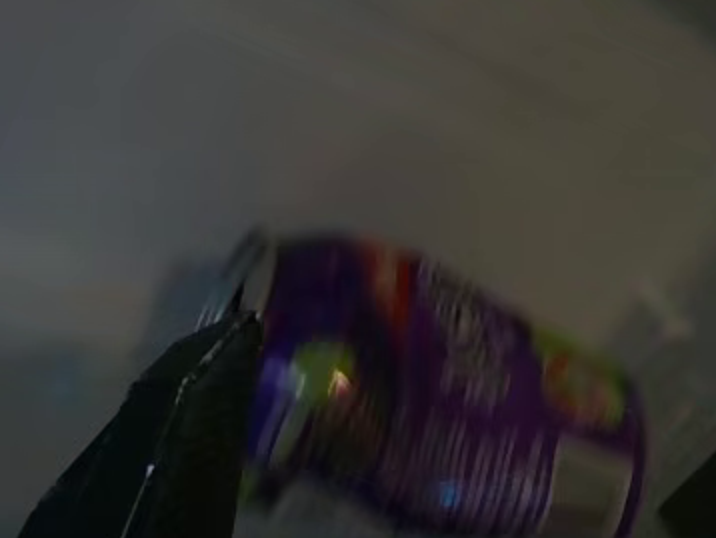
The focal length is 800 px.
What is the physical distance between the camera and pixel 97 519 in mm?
74

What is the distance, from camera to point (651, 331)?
28.2 centimetres

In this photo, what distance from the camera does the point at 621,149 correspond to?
283mm

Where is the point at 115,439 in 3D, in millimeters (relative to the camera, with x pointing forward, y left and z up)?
(83, 24, -17)

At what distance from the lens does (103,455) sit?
0.081m

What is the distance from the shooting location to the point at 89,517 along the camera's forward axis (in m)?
0.074

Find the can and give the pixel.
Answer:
[441,397]

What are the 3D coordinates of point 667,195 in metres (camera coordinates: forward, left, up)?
(0.284, -0.112, 0.027)

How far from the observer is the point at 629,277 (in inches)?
11.03

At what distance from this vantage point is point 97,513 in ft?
0.244

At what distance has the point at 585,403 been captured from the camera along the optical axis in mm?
221
